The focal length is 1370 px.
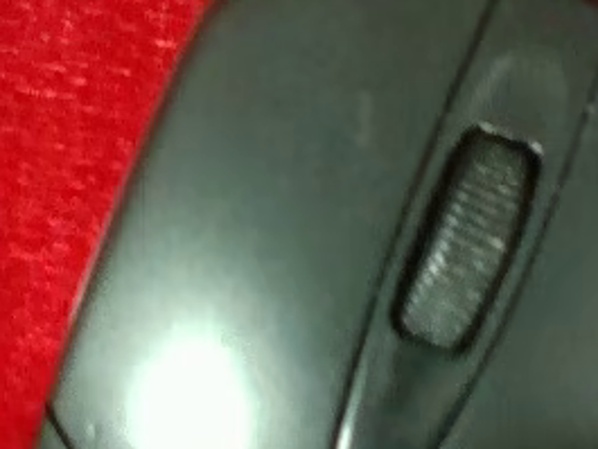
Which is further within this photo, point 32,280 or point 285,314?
point 32,280

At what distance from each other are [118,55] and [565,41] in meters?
0.046

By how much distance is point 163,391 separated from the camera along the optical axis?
0.117 metres

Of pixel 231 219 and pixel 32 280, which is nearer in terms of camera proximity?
pixel 231 219

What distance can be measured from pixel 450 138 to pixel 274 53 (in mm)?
17

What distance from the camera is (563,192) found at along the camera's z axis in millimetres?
118

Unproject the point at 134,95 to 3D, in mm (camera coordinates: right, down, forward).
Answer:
(-17, -13, 141)

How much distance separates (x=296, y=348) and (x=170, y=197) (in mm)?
17

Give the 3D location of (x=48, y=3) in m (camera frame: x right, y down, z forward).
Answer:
(-0.025, -0.022, 0.139)

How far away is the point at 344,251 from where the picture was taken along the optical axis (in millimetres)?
115

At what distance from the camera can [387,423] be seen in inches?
4.55

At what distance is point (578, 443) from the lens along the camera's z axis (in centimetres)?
11.8

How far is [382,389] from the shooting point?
0.378 ft

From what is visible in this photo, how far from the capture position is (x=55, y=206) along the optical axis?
0.474 ft

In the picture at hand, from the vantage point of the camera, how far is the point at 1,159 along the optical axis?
14.4 centimetres

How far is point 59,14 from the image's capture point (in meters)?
0.139

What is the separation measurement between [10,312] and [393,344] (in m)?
0.051

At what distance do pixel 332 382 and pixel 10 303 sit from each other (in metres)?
0.047

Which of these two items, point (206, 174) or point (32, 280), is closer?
point (206, 174)

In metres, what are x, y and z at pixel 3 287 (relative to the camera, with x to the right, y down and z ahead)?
(-0.032, 0.007, 0.148)
